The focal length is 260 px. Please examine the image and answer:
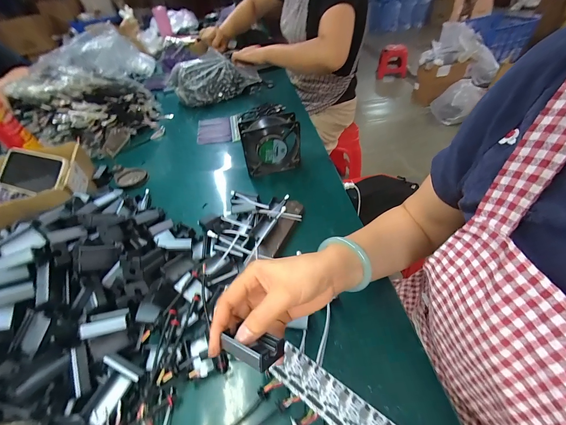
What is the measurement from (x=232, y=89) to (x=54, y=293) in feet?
2.71

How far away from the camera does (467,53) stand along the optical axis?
1.96 m

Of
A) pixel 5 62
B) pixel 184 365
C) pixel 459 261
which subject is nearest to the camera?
pixel 459 261

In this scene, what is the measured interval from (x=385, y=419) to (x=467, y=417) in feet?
0.30

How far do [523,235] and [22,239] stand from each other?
19.80 inches

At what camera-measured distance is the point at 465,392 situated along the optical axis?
0.25 meters

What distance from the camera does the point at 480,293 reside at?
8.27 inches

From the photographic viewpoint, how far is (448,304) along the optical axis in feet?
0.79

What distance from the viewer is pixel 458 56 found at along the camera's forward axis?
1956 millimetres

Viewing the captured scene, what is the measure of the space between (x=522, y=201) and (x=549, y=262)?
0.143 ft

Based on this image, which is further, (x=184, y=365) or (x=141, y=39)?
(x=141, y=39)

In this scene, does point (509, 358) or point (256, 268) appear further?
point (256, 268)

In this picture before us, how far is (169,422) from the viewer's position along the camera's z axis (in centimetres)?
28.7

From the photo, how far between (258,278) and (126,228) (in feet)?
0.86

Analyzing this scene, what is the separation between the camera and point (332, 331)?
0.34m

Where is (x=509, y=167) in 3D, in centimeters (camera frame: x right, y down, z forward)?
(17.0, -3.4, 19.6)

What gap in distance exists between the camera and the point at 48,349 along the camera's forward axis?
30.3cm

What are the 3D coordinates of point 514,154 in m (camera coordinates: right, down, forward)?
(0.172, -0.043, 0.194)

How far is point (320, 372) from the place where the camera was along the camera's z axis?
1.016 feet

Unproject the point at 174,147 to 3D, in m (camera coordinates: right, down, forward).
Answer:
(-0.389, -0.232, 0.938)

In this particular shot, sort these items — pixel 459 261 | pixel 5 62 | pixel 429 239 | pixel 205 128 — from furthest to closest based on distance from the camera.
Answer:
pixel 5 62 → pixel 205 128 → pixel 429 239 → pixel 459 261

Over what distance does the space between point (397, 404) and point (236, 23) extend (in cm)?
132.0
